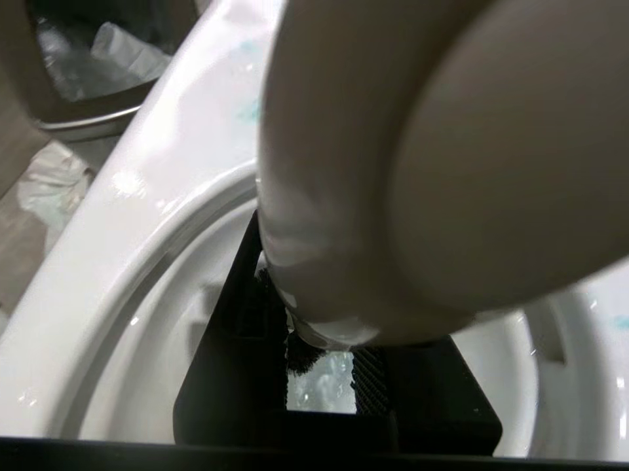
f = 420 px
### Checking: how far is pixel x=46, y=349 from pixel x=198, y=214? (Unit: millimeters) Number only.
110

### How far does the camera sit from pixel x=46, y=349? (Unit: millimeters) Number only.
214

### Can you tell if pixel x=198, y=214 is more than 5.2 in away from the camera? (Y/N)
Y

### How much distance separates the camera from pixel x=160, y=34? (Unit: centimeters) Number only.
48.3

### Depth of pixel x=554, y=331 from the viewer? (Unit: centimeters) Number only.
29.1

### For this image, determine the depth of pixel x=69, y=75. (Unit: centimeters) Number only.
37.5

